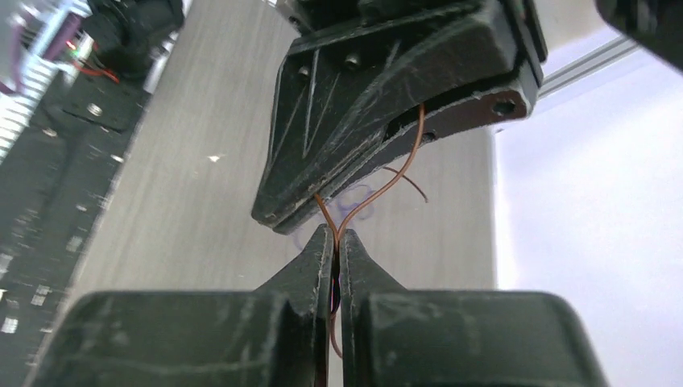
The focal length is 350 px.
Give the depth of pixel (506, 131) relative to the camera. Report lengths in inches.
Close to 34.2 in.
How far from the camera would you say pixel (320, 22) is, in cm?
Roughly 15.5 cm from the viewpoint.
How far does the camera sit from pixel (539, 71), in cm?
13.0 cm.
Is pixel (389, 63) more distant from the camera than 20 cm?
no
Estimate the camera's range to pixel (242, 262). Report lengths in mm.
Somewhere near 468 mm.
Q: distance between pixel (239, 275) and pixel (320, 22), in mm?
It comes to 378 mm.
